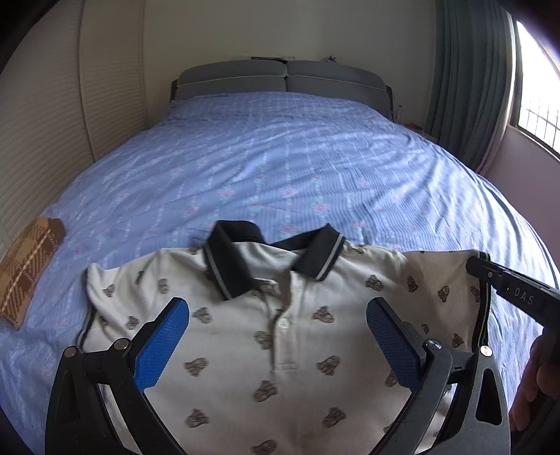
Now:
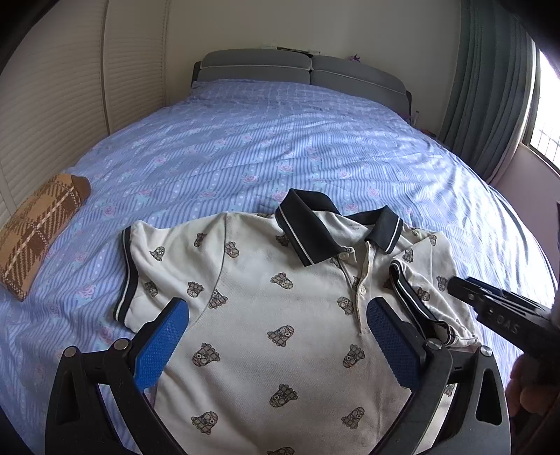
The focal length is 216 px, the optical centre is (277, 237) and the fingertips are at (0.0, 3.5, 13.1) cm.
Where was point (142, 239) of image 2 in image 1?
[95, 280]
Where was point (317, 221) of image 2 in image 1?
[235, 254]
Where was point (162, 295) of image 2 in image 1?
[110, 327]
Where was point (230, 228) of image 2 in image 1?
[162, 265]
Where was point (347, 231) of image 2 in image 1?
[271, 261]
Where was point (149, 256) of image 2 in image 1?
[100, 294]
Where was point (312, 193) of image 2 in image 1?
[238, 223]
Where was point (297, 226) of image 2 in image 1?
[218, 260]
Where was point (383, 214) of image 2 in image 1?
[318, 236]
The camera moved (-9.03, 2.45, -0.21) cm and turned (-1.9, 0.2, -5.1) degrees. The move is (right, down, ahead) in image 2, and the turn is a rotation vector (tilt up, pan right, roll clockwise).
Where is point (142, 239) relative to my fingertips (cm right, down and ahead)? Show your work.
Match in image 1: (95, 280)
Lens distortion: too large to triangulate
Estimated depth ≈ 19.9 cm
Right of the camera ≈ -14.5 cm
Down from the camera ≈ 0.2 cm
From the fingertips = (right, down, depth) - fingertips = (-14.5, 0.2, 19.9) - (0.0, 3.5, 13.1) = (-14.5, -3.3, 6.8) cm
Between the fingers? no
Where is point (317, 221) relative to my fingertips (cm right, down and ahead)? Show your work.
Match in image 1: (235, 254)
Lens distortion: small
Without the rotation = (235, 254) rotated by (1.9, -0.2, 5.1) degrees = (233, 243)
Parallax in x = 233 - 317 = -84 px
Pixels from centre = 233 - 277 = -44 px
Depth = (focal length * move right - pixels from centre * move ahead) / parallax = (216 * (-9.03) - (-44) * (-0.21)) / (-84) = (-1950.48 - 9.24) / (-84) = -1959.72 / (-84) = 23.3 cm
Right of the camera = (x - centre x) * depth / focal length = (317 - 277) * 23.3 / 216 = 4.3 cm
Down from the camera = (y - centre y) * depth / focal length = (221 - 237) * 23.3 / 216 = -1.7 cm
From the fingertips = (right, down, depth) - fingertips = (4.3, -1.7, 23.3) - (0.0, 3.5, 13.1) = (4.3, -5.2, 10.2) cm
Between the fingers? no
